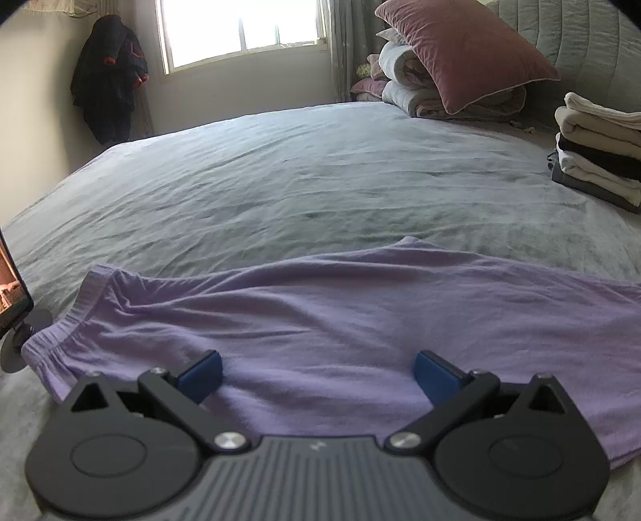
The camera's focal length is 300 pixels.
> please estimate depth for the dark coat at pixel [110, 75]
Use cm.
139.4 centimeters
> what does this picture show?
a robot gripper over a bed with a purple piece of clothing laid out flat on it.
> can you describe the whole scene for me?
it's a bedroom with a big bed covered in a grey sheet, and a lilac garment is spread out in front of a black gripper with blue pads. there's a pink cushion and some rolled bedding towards the back, plus a stack of folded fabric on the right. a dark coat hangs on the wall to the left of a bright window.
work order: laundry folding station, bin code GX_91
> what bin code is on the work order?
the bin code is GX_91.
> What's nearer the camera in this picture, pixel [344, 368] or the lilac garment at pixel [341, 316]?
pixel [344, 368]
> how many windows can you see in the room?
there's one window.
